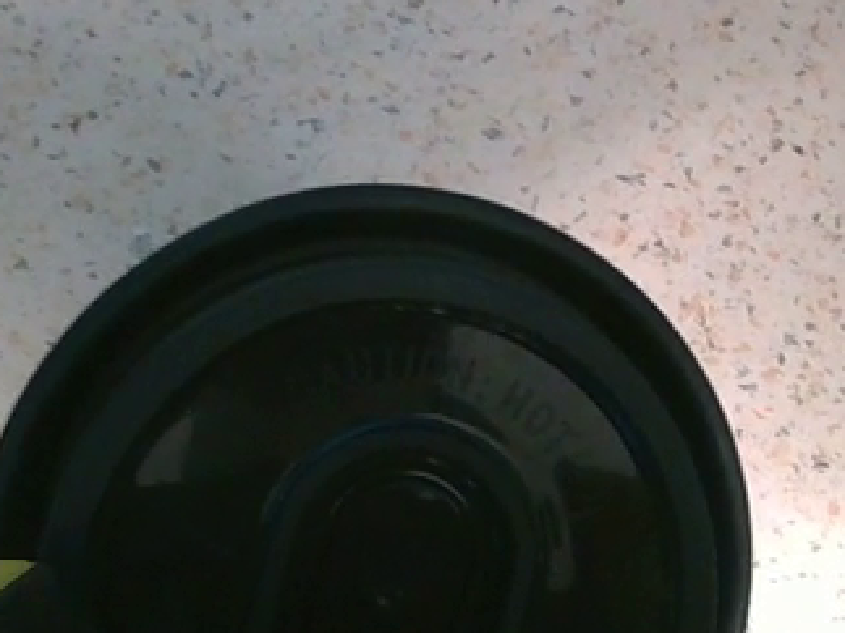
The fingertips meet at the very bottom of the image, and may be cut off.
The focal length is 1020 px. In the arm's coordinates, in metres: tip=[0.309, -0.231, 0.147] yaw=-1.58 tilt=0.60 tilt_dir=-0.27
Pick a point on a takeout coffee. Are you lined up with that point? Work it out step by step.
Takeout coffee: pixel (367, 508)
Spot straight below the gripper: (472, 580)
Offset right in the image ≈ -0.011 m
Offset up in the image ≈ 0.008 m
Image right, in the arm's axes = (cos(yaw), sin(yaw)) = (cos(-1.58), sin(-1.58)) = (-0.009, -1.000)
Image up, in the arm's axes = (-sin(yaw), cos(yaw)) = (1.000, -0.009)
Move = offset right × image right + offset up × image up = -0.011 × (-0.009, -1.000) + 0.008 × (1.000, -0.009) = (0.008, 0.011) m
Target = tip + move = (0.309, -0.231) + (0.008, 0.011) = (0.317, -0.220) m
Distance to move = √(0.008² + 0.011²) = 0.014 m
Lined up (within 0.02 m)? 0.014 < 0.02, so yes
